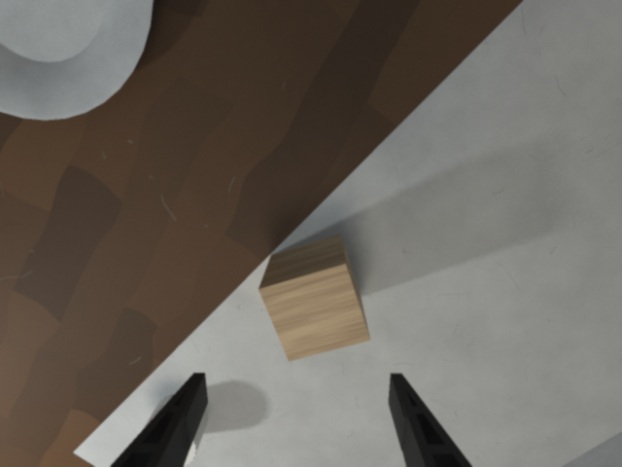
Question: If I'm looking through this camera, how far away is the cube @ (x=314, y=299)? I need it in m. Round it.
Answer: 0.20m.

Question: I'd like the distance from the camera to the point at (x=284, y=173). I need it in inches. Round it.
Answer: 9in.

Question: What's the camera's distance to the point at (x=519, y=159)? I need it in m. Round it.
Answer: 0.22m.

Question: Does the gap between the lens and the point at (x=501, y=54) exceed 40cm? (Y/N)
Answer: N.

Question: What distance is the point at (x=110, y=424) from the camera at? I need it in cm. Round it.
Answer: 30cm.

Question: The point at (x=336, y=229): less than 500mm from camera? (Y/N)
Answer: Y.

